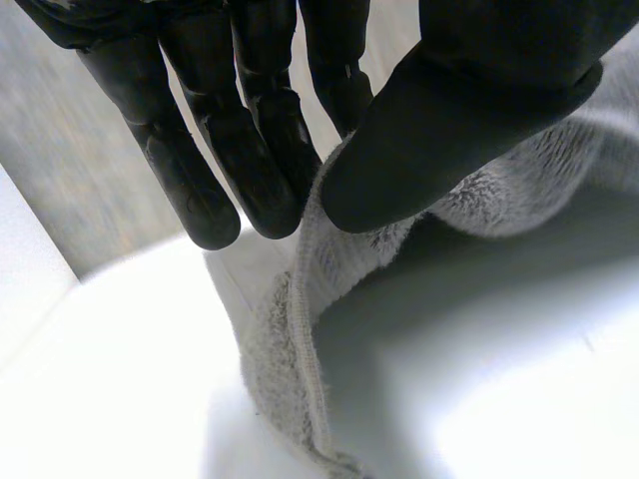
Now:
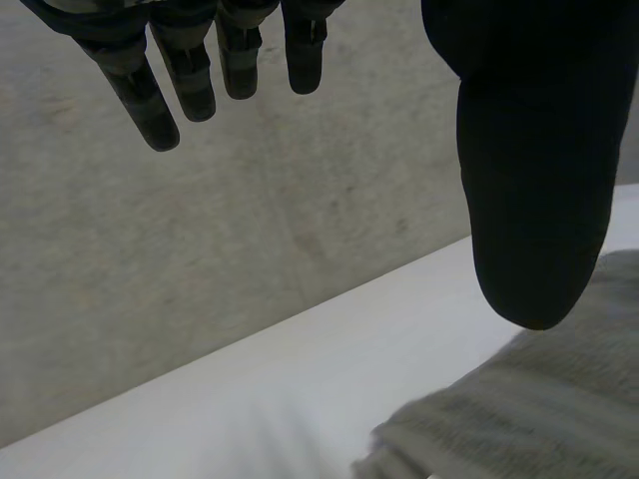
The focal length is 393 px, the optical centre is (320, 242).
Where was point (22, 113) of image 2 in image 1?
out of view
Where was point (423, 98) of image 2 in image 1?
out of view
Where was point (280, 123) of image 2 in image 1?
out of view
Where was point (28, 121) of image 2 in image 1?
out of view
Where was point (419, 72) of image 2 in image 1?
out of view
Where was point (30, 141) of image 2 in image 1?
out of view
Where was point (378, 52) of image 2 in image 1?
out of view
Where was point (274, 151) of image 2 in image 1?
out of view
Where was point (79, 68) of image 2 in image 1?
out of view
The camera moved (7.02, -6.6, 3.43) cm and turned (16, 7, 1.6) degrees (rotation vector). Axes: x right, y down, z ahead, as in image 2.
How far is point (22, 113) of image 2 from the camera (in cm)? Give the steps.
Match in image 1: out of view, so can't triangulate
Estimated depth ~ 51.7 cm
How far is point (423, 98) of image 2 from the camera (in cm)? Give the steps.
Match in image 1: out of view, so can't triangulate
Estimated depth ~ 73.6 cm
